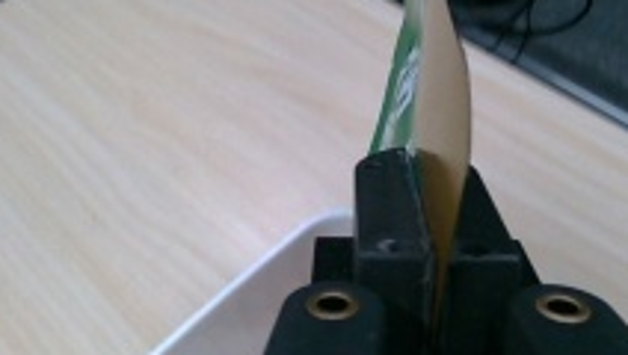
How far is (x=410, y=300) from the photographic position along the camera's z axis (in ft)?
0.255

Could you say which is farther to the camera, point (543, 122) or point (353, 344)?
point (543, 122)

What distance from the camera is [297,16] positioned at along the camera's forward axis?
0.462 metres

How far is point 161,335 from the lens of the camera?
0.327 metres

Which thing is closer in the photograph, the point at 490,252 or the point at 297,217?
the point at 490,252

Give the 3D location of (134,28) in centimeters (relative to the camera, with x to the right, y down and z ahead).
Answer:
(-12.8, -10.8, 46.5)

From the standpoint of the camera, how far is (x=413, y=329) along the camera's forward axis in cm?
7.9

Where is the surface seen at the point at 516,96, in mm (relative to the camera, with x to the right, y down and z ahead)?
(131, -52, 406)

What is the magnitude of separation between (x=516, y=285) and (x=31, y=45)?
1.493ft

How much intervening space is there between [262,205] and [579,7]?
1.292m

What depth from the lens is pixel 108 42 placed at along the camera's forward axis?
45.8 centimetres

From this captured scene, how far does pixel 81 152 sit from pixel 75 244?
0.066m

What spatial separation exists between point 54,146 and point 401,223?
1.197 feet

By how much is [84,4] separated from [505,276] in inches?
18.62

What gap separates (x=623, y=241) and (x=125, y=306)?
26.6 cm

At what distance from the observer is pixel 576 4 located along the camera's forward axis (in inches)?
56.14

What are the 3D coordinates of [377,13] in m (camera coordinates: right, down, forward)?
(0.046, -0.119, 0.459)

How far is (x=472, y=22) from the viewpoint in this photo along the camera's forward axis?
141.4 centimetres

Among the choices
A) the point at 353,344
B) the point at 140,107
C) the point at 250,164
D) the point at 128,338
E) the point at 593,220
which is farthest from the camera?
the point at 140,107

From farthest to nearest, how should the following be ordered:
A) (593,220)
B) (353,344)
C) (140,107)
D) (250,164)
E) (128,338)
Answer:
(140,107) → (250,164) → (593,220) → (128,338) → (353,344)

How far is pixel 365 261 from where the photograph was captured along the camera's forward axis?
0.078 m

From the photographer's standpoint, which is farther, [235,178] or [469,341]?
[235,178]

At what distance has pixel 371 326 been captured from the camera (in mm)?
67
